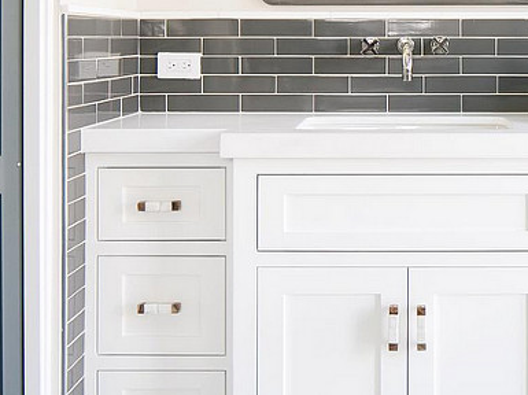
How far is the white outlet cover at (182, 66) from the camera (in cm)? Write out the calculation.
Endpoints: (156, 66), (201, 66)
Actual span ≈ 12.4 cm
Apparent span = 201 − 156 = 45 px
Focal length ≈ 1030 px
Depth = focal length × actual span / apparent span = 1030 × 12.4 / 45 = 283.8 cm
